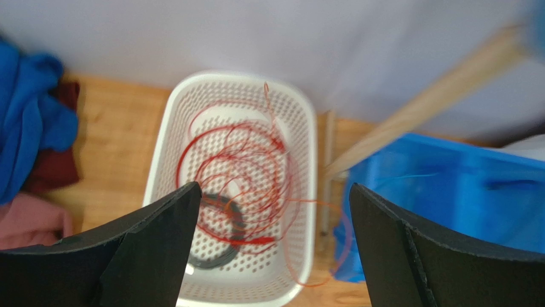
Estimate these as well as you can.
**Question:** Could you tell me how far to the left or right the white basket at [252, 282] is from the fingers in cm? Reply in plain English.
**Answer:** Maybe 3.7 centimetres to the left.

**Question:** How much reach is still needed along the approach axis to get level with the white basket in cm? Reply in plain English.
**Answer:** Something like 4.6 centimetres.

